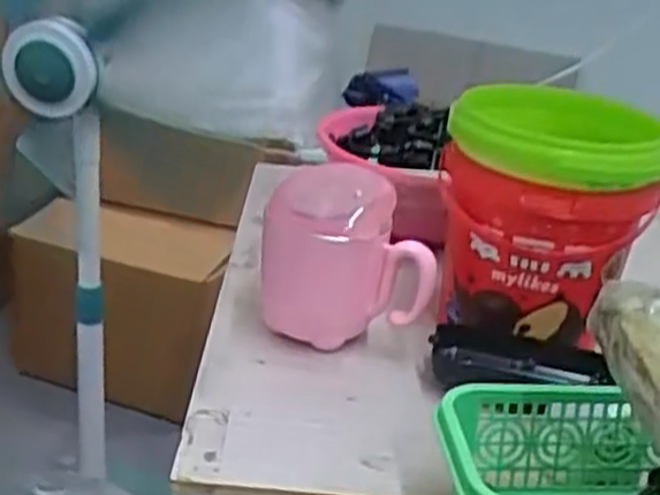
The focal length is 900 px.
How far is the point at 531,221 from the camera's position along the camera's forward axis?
0.517 metres

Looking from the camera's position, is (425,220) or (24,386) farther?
(24,386)

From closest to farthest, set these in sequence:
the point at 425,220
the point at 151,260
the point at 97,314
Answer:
the point at 425,220 → the point at 97,314 → the point at 151,260

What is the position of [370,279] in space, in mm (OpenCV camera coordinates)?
(24, 19, 537)

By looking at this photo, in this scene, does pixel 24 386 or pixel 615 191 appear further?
pixel 24 386

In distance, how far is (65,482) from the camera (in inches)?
32.74

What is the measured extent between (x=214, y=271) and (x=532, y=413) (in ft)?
3.607

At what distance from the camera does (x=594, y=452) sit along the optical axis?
1.475 feet

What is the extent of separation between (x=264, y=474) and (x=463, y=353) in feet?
0.539

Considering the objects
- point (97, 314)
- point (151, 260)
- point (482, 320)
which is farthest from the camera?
point (151, 260)

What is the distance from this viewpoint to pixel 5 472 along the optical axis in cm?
167.8

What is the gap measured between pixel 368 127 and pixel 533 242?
26.6cm

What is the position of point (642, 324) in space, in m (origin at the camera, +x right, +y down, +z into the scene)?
(0.119, 0.029, 0.345)

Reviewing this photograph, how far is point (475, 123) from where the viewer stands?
1.797 feet

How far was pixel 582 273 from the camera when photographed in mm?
532

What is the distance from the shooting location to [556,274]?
0.532m

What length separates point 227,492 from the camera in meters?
0.447

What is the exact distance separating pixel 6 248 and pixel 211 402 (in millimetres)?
1369

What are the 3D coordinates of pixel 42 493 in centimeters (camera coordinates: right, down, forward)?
(-26.6, 22.7, 83.3)

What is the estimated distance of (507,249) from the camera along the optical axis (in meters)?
0.536

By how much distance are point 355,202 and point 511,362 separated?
138 mm

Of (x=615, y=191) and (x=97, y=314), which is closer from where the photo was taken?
(x=615, y=191)

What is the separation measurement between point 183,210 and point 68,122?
0.600 meters
